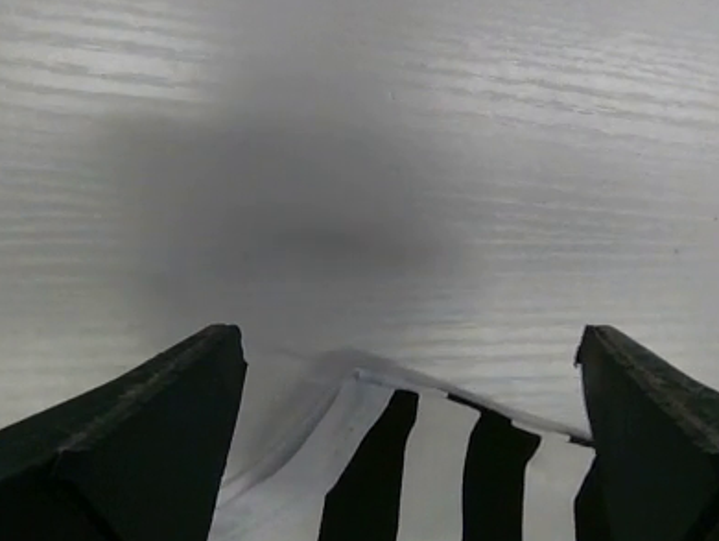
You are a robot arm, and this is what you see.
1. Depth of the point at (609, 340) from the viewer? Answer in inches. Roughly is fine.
5 in.
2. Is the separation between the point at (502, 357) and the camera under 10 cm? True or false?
False.
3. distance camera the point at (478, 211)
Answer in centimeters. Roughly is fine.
18 cm.
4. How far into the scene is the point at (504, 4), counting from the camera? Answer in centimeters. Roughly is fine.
16 cm.
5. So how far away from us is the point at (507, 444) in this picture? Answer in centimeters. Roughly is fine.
20 cm.
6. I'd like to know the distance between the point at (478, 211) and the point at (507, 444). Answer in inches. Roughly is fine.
3 in.
